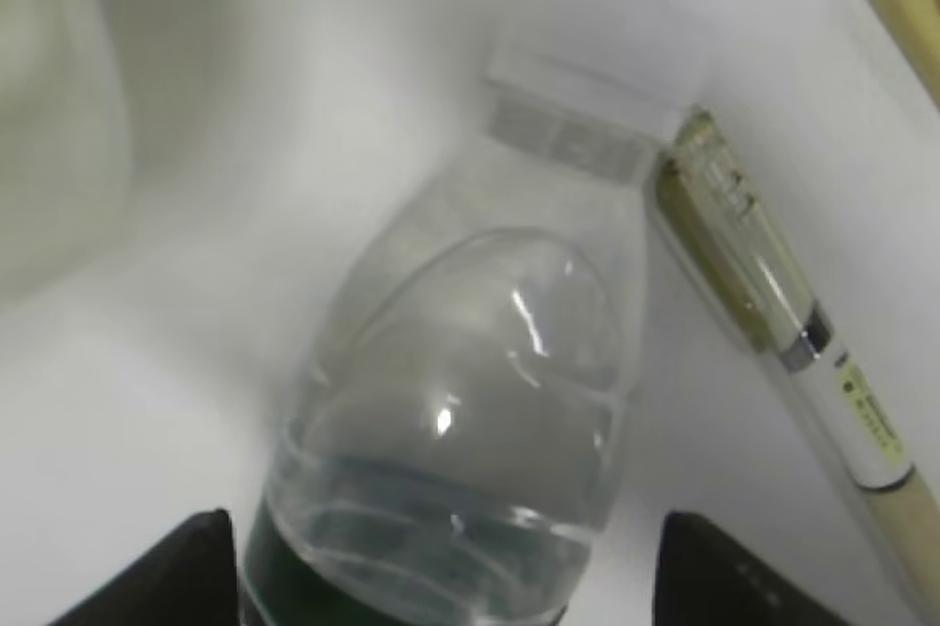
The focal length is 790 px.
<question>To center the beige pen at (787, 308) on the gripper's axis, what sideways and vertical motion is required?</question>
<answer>7 cm to the right, 3 cm up</answer>
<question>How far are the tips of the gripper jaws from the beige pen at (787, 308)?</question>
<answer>9 cm</answer>
